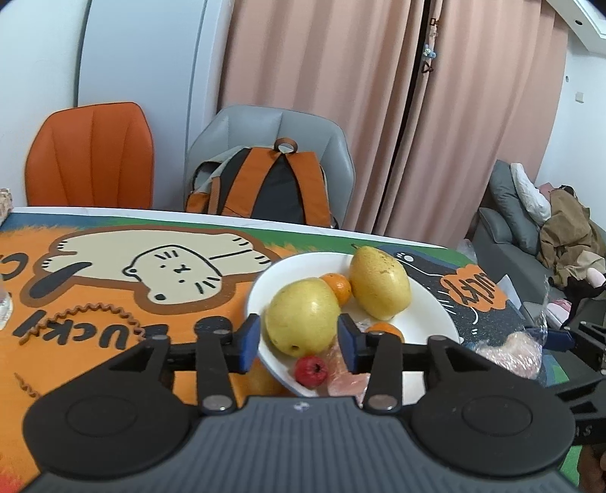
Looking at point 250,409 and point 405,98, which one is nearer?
point 250,409

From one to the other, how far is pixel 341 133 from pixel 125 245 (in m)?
0.656

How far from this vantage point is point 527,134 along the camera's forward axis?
4.921 feet

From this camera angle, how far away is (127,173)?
77.6 centimetres

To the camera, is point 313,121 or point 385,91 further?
point 385,91

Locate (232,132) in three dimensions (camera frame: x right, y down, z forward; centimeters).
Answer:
(-19.3, -34.4, 74.2)

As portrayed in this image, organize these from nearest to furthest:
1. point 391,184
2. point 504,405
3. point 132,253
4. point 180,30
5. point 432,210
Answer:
point 504,405 < point 132,253 < point 180,30 < point 391,184 < point 432,210

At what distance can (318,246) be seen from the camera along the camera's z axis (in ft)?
1.381

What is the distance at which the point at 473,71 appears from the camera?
1.197 m

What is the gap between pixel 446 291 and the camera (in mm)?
379

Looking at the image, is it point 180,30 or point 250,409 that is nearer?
point 250,409

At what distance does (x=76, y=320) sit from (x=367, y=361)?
10.70 inches

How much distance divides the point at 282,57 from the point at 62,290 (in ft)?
4.516

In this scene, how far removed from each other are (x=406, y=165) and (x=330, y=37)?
0.838 m

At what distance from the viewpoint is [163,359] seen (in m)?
0.079

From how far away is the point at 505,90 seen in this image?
4.185 feet

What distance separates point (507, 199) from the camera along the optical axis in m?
1.603

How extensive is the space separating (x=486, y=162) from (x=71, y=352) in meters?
2.192

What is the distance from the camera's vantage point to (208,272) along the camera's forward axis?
12.58 inches

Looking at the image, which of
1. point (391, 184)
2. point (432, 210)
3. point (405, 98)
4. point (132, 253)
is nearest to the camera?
point (132, 253)

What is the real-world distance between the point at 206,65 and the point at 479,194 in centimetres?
189.5

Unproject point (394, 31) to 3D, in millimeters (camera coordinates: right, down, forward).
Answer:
(501, -1164, 1080)

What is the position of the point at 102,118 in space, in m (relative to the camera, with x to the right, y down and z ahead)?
(-0.669, -0.455, 0.700)
